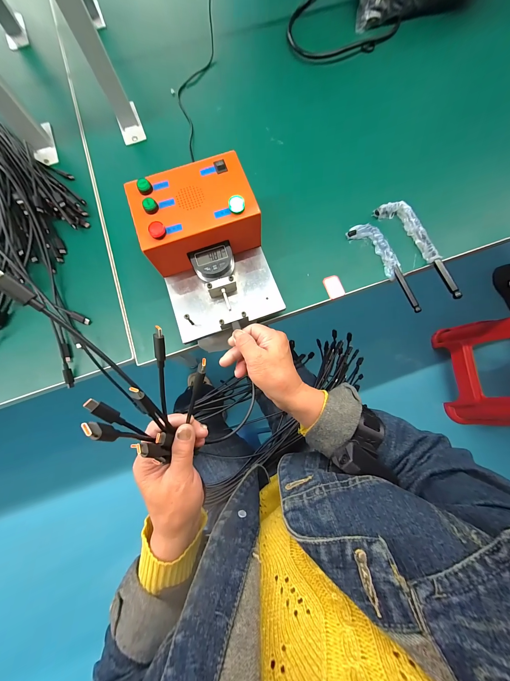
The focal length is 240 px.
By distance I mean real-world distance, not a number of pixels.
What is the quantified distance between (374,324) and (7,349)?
5.082 ft

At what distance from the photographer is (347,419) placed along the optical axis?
272 millimetres

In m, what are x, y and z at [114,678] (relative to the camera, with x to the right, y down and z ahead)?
(-0.127, 0.306, 0.216)

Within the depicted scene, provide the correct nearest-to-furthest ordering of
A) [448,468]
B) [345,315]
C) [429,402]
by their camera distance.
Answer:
[448,468] < [429,402] < [345,315]

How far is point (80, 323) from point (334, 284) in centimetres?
38.2

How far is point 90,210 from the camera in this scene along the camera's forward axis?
40.3cm

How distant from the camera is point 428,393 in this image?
118.0 centimetres

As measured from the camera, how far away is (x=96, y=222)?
1.312 feet

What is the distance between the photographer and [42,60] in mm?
555

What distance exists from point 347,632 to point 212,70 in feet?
2.67

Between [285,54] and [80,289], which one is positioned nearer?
[80,289]

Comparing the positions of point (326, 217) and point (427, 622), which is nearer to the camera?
point (427, 622)

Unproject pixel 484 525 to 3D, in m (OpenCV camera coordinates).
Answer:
(0.160, 0.128, 0.166)

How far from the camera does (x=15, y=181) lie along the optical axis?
37.8 centimetres

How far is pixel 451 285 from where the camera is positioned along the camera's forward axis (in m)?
0.35

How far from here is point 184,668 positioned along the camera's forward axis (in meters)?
0.14

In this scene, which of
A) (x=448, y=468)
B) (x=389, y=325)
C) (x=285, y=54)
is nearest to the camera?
(x=448, y=468)

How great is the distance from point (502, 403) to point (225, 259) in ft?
3.51

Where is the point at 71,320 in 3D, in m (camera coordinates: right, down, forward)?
(-0.271, -0.030, 0.353)

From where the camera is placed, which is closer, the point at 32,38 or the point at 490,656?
the point at 490,656

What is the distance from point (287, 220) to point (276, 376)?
52.2 cm

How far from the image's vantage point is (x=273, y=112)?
528 mm

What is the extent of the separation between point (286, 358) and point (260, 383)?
0.04 metres
